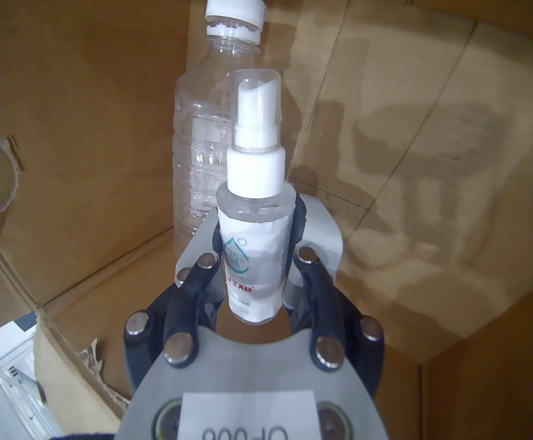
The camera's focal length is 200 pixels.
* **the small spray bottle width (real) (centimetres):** 4
